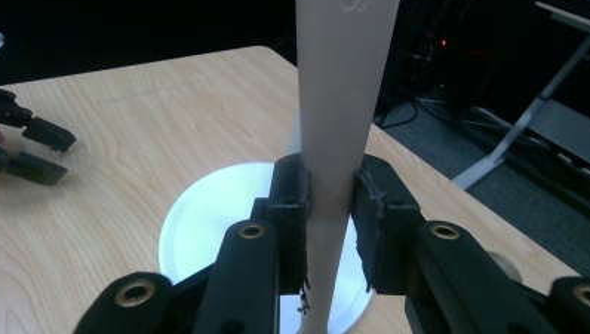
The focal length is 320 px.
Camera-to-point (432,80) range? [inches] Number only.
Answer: 74.7
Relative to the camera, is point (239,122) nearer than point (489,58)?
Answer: yes
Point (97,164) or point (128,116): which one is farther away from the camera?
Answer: point (128,116)
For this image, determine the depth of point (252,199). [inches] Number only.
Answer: 13.7
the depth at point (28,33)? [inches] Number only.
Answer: 42.6
